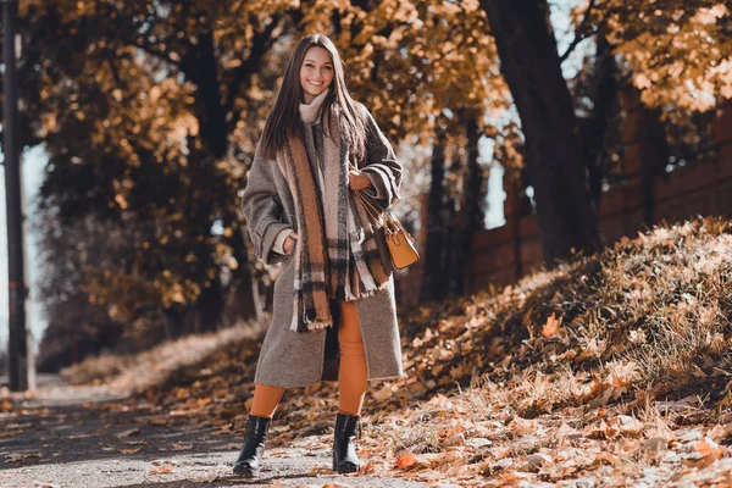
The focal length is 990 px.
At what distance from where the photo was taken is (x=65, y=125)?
15961 millimetres

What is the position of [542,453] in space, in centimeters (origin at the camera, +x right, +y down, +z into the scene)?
(79, 94, 445)

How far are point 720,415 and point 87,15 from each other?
44.1 ft

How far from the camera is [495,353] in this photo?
726cm

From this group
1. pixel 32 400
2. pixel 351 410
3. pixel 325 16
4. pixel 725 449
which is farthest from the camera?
pixel 32 400

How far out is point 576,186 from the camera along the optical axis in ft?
29.2

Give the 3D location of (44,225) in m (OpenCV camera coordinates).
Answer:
(-12.62, -0.74, 39.00)

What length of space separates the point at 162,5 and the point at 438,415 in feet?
40.0

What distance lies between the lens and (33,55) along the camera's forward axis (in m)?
16.2

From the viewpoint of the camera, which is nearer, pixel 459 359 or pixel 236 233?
pixel 459 359

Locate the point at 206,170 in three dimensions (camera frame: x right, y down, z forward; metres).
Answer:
(-2.55, -1.18, 15.89)

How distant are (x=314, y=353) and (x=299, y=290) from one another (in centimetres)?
32

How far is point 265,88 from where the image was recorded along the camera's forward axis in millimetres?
19359

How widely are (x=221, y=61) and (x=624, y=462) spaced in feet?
52.8

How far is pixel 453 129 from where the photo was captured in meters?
11.2

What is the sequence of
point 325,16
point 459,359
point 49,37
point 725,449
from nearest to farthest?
point 725,449, point 459,359, point 325,16, point 49,37

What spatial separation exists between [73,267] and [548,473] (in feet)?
106

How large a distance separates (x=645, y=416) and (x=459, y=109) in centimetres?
747

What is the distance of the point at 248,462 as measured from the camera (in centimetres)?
461

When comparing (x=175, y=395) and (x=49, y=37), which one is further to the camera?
(x=49, y=37)

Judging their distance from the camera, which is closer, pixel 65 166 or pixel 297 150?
pixel 297 150

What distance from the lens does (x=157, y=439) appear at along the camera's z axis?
7.38 m

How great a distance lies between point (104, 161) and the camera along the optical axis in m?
16.0
